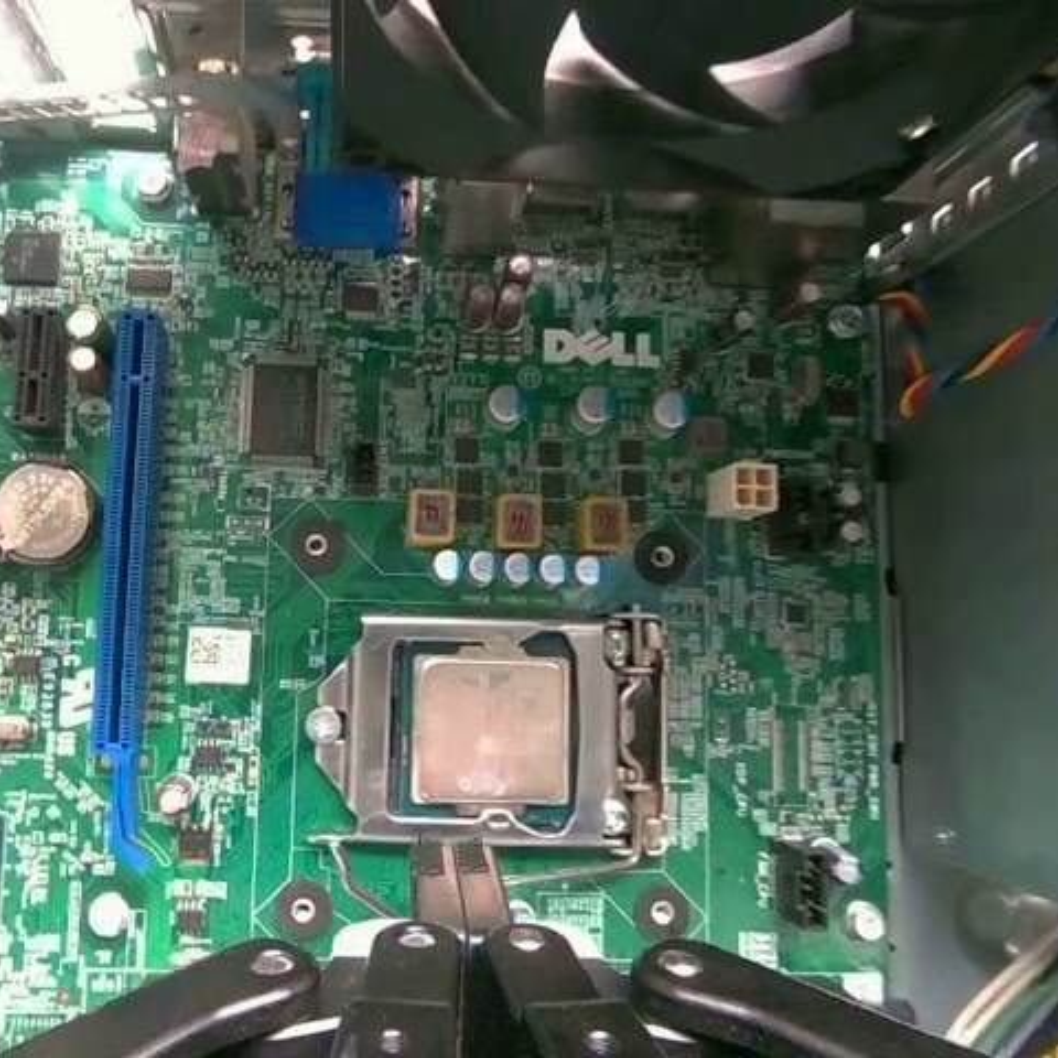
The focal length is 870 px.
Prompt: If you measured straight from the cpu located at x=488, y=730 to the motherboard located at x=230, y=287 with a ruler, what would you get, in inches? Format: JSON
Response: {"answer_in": 4.3}

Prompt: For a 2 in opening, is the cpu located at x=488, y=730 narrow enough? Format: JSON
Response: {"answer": true}

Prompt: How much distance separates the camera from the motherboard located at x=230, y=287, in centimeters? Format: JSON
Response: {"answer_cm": 19.2}

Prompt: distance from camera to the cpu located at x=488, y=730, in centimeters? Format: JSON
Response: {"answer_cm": 17.8}

